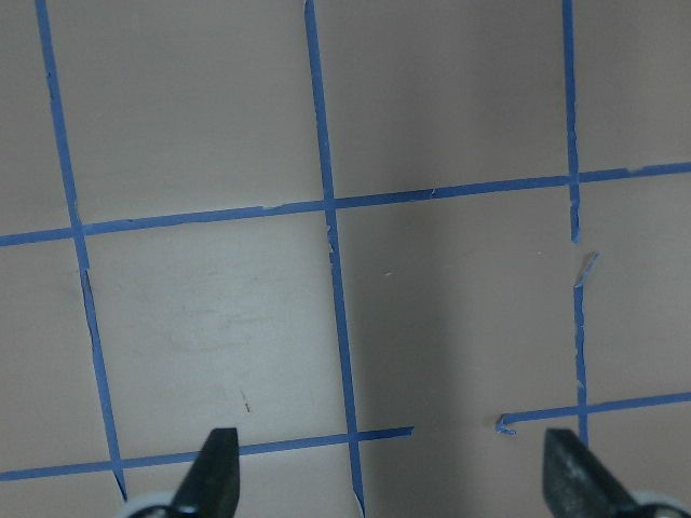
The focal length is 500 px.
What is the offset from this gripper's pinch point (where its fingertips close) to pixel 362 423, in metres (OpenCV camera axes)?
(0.001, 0.113, 0.358)

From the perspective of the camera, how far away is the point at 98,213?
0.478 metres

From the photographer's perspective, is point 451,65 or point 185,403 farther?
point 185,403

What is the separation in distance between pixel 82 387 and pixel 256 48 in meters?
0.374

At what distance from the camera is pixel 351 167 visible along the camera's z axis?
48.4 centimetres

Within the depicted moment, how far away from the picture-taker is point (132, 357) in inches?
19.60

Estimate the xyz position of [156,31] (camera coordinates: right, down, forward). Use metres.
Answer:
(-0.179, -0.209, 0.459)

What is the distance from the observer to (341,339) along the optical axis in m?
0.506

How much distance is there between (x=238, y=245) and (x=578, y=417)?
0.398m

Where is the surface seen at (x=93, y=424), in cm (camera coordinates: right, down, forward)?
(-26.0, 16.9, 50.5)

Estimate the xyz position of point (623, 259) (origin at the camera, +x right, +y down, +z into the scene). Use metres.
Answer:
(0.279, 0.001, 0.509)

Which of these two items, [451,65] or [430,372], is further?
[430,372]

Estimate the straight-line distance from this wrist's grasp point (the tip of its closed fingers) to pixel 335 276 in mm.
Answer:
340

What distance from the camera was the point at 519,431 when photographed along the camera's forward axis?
1.733 feet

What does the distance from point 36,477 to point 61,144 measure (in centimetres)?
33.9

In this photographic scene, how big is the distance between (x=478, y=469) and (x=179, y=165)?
1.436 ft

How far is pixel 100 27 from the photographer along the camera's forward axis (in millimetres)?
456

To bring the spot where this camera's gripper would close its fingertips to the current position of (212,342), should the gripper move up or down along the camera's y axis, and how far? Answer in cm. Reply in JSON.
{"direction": "down", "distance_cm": 2.6}

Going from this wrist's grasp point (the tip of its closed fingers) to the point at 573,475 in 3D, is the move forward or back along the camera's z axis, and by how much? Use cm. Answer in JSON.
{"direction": "back", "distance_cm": 3.5}

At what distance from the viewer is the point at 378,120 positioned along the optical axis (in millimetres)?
479

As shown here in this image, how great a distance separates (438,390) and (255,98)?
34.3cm

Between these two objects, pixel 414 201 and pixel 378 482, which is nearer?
pixel 414 201

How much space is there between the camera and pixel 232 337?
500mm

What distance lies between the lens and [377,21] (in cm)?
46.7

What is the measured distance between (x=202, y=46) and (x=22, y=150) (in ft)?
0.642
